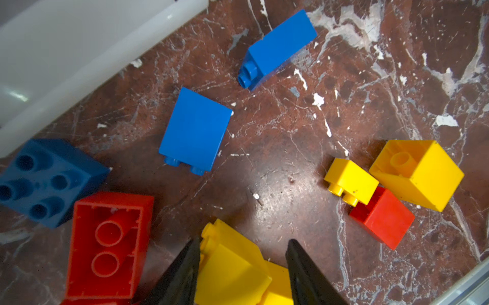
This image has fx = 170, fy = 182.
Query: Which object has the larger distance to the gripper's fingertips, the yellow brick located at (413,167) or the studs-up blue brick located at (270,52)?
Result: the yellow brick
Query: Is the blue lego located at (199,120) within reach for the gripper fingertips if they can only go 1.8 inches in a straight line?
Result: nope
